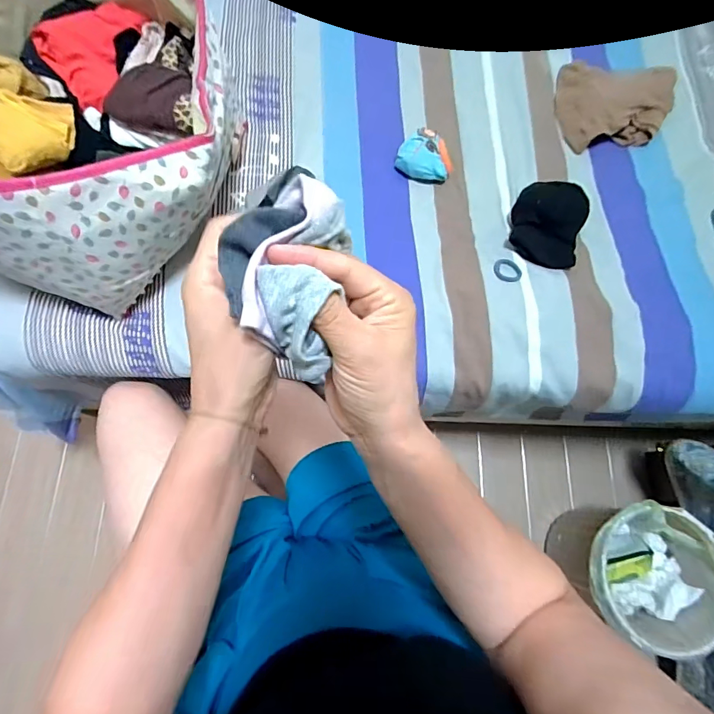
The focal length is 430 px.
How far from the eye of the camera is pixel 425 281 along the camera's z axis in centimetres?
62.4

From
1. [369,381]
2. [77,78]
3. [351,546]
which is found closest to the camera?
[369,381]

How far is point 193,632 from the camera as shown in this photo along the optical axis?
0.904ft

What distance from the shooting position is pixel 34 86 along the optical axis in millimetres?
518

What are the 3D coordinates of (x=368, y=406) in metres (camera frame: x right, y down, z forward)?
(0.006, 0.026, 0.225)

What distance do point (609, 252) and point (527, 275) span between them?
0.451 feet

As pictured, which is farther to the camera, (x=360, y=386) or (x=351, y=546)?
(x=351, y=546)

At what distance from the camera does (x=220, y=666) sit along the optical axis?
0.401 meters

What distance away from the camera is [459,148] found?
2.360 feet

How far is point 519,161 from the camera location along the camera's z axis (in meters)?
0.719

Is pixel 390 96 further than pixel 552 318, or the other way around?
pixel 390 96

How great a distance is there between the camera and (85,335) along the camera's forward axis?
580mm

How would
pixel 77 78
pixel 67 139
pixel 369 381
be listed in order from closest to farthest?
pixel 369 381
pixel 67 139
pixel 77 78

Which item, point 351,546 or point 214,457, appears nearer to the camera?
point 214,457

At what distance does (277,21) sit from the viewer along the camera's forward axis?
0.771 m

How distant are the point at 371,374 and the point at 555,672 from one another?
0.658 feet

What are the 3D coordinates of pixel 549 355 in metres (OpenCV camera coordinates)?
(0.291, -0.002, 0.645)

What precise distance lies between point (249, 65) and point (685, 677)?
146.4 centimetres

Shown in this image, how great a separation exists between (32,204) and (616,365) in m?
0.742

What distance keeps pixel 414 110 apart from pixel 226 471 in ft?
2.326

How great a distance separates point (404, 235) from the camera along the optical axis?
653mm

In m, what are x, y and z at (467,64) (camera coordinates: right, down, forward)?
(0.198, -0.523, 0.762)

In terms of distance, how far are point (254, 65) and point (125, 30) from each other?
0.218 meters
